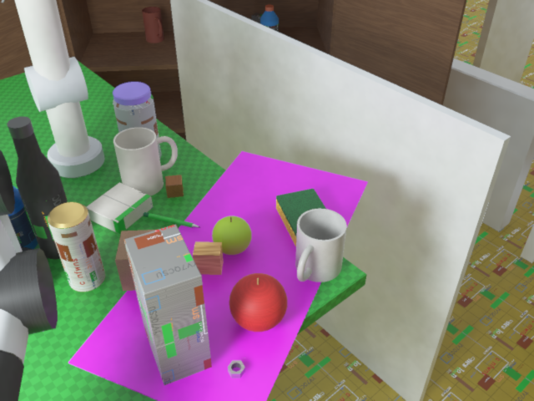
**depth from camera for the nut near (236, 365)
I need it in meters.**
0.695 metres.

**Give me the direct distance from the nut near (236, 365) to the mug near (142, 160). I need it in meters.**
It's about 0.401 metres.

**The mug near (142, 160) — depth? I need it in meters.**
0.923 metres.

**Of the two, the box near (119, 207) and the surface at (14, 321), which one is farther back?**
My answer is the box near (119, 207).

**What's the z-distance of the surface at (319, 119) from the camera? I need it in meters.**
Around 1.256 metres.

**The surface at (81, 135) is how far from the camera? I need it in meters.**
I'd say 0.994 metres.

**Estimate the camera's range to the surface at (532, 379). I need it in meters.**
It's about 1.518 metres away.

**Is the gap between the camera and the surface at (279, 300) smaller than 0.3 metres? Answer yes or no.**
No

